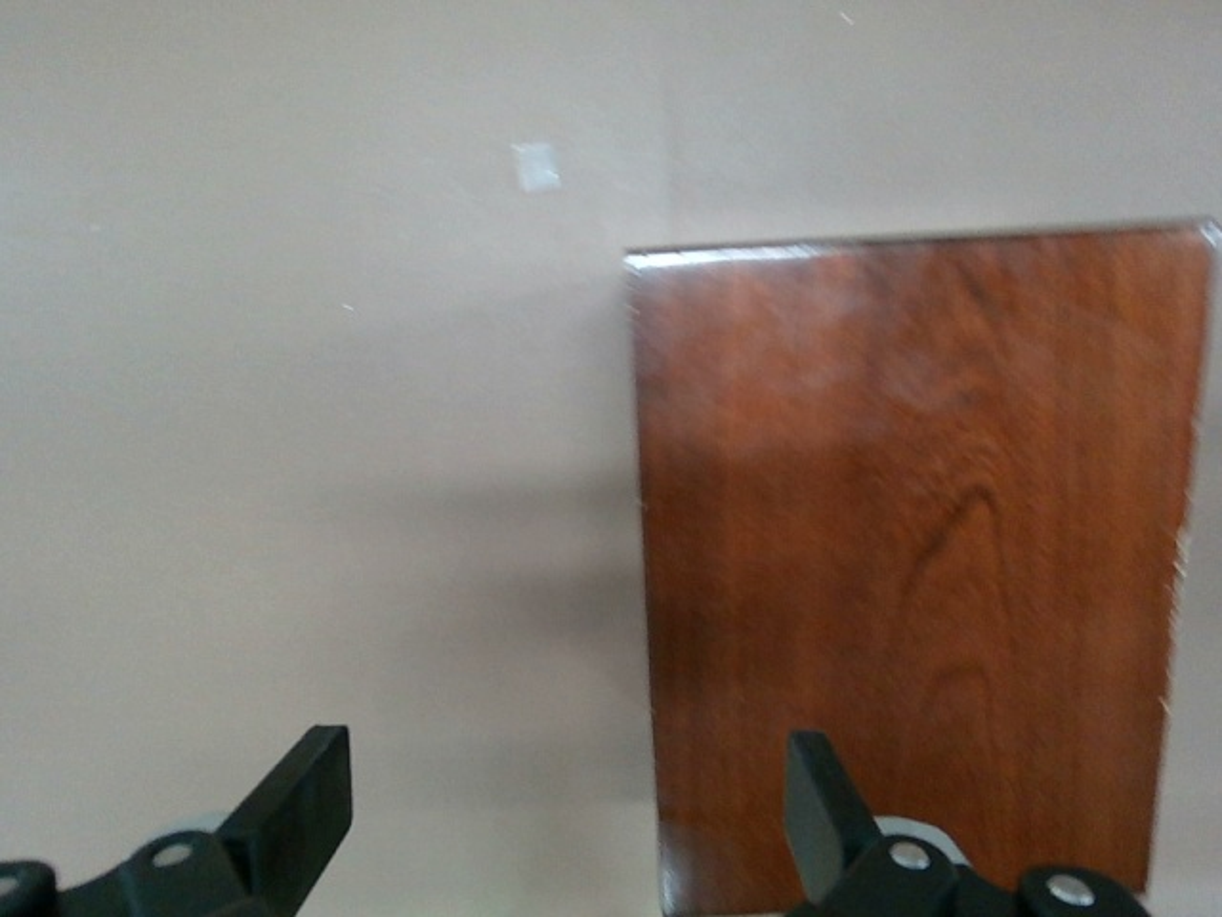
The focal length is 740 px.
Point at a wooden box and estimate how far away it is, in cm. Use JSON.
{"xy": [917, 554], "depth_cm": 34.3}
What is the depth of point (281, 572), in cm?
56.5
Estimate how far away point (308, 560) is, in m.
0.563
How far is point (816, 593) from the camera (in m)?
0.346
